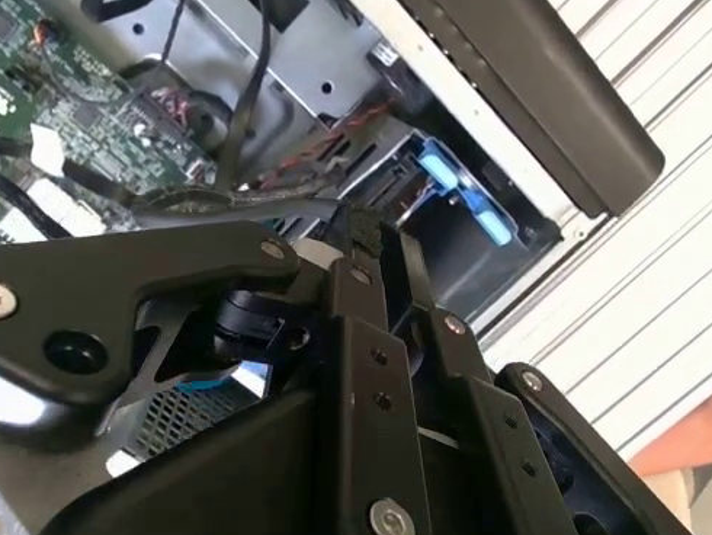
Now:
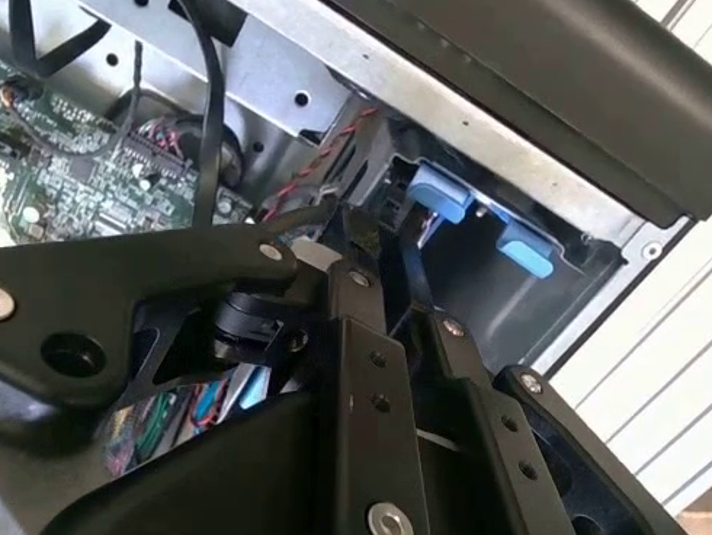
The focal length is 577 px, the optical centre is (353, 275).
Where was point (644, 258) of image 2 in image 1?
[575, 238]
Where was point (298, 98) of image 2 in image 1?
[325, 86]
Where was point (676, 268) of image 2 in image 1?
[566, 306]
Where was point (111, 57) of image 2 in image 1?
[137, 26]
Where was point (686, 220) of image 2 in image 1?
[605, 215]
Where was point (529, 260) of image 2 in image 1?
[494, 230]
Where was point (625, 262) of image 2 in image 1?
[562, 239]
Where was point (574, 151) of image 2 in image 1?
[542, 149]
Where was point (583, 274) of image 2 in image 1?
[528, 251]
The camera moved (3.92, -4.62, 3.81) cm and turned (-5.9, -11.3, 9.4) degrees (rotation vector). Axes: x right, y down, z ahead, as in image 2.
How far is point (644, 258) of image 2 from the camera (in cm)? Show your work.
In image 1: (575, 238)
Lens distortion: small
Without the rotation = (575, 238) rotated by (5.9, 11.3, -9.4) degrees = (707, 120)
Disparity in y = 120 − 258 = -138 px
Pixels from centre = 120 − 275 = -155 px
Depth = (focal length × move down − pixels from centre × move ahead) ÷ disparity = (577 × (-4.62) − (-155) × 3.81) ÷ (-138) = (-2665.74 − (-590.55)) ÷ (-138) = -2075.19 ÷ (-138) = 15.0 cm
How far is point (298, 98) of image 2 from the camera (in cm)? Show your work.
In image 1: (325, 86)
Lens distortion: small
Without the rotation = (325, 86) rotated by (5.9, 11.3, -9.4) degrees = (403, 15)
Disparity in x = 403 − 298 = 105 px
Pixels from centre = 403 − 353 = 50 px
Depth = (focal length × move right − pixels from centre × move ahead) ÷ disparity = (577 × 3.92 − 50 × 3.81) ÷ 105 = (2261.84 − 190.5) ÷ 105 = 2071.34 ÷ 105 = 19.7 cm
